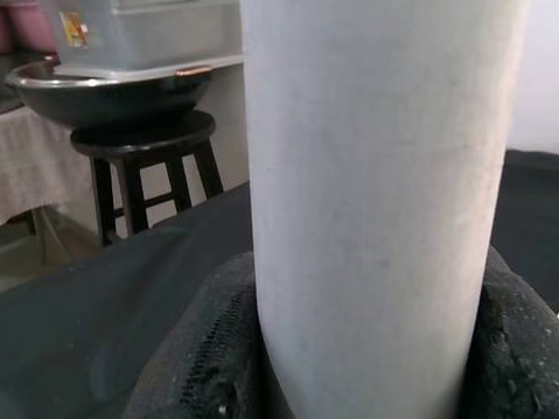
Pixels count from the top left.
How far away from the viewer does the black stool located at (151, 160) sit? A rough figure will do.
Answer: 0.88 metres
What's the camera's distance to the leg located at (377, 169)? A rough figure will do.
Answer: 0.05 metres
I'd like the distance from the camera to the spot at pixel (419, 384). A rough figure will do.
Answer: 0.06 metres
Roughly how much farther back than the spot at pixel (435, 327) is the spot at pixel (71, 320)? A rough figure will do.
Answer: 0.29 metres
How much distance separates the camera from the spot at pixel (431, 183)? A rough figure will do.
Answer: 0.05 metres
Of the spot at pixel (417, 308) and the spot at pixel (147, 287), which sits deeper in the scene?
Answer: the spot at pixel (147, 287)
